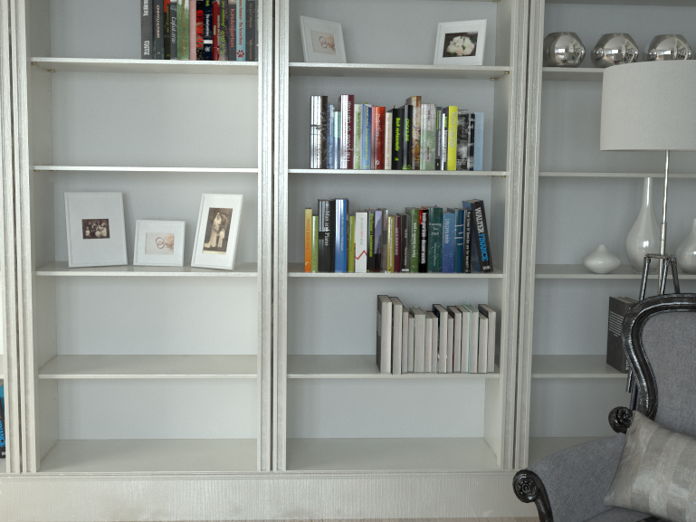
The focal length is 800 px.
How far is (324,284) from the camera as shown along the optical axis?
3.51 m

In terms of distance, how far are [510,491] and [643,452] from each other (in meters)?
1.03

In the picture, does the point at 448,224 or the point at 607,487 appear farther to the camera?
the point at 448,224

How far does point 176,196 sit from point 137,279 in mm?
394

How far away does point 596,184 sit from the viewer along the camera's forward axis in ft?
11.6

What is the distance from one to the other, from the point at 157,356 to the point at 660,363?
2026mm

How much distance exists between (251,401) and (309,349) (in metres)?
0.35

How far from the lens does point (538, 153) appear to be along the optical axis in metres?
3.11

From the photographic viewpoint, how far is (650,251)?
322cm

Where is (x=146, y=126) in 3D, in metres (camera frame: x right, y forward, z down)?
(-0.85, 3.38, -0.57)

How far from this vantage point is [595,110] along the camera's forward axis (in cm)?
349

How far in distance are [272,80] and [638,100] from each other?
4.46 ft

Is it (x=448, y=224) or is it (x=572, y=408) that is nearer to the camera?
(x=448, y=224)

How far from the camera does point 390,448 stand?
11.4 feet

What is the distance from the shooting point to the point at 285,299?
3118mm

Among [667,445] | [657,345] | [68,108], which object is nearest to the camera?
[667,445]

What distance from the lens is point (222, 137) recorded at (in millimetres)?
3402

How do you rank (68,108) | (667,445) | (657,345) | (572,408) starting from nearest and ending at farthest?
(667,445) < (657,345) < (68,108) < (572,408)

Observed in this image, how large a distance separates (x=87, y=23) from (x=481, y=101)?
1.70 m

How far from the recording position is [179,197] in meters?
3.42

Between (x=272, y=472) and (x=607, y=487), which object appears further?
(x=272, y=472)

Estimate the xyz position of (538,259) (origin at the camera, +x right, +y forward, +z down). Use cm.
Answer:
(84, 355, -1)

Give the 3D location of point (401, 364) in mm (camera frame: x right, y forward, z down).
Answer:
(213, 3223, 412)
